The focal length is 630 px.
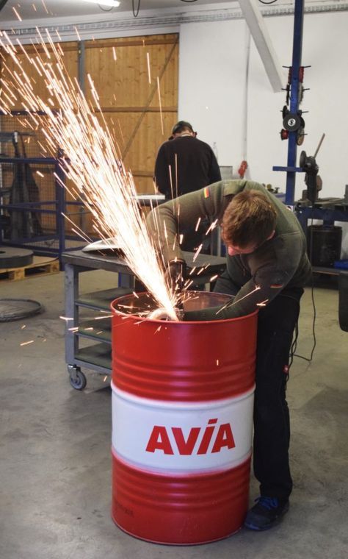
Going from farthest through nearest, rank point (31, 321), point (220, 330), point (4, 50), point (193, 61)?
point (4, 50), point (193, 61), point (31, 321), point (220, 330)

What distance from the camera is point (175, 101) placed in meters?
9.07

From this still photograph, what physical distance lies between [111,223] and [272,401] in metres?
1.25

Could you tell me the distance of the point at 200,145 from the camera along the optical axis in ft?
17.6

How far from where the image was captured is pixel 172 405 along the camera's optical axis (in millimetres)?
2090

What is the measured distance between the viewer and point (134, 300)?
249 centimetres

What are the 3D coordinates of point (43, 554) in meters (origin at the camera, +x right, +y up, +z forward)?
(-0.45, -0.95, 2.19)

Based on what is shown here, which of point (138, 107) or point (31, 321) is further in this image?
point (138, 107)

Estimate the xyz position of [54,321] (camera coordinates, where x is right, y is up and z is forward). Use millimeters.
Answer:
(-987, -349, 5223)

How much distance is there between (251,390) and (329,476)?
0.84 meters

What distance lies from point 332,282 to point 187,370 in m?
5.35

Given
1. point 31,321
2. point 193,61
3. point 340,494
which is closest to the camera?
point 340,494

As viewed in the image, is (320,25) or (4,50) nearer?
(320,25)

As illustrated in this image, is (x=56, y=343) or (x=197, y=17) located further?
(x=197, y=17)

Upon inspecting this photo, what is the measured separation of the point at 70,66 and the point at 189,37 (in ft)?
7.51

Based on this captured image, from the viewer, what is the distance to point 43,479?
2.71 m

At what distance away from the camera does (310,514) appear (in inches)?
98.4

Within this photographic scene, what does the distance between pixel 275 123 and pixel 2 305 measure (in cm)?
452

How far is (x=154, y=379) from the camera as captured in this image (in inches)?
82.4

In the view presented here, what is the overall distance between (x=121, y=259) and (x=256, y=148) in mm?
5366

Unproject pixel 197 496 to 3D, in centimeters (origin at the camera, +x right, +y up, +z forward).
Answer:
(8, -75, 219)

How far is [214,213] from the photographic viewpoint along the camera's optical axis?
7.95 feet

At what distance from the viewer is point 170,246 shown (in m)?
2.37
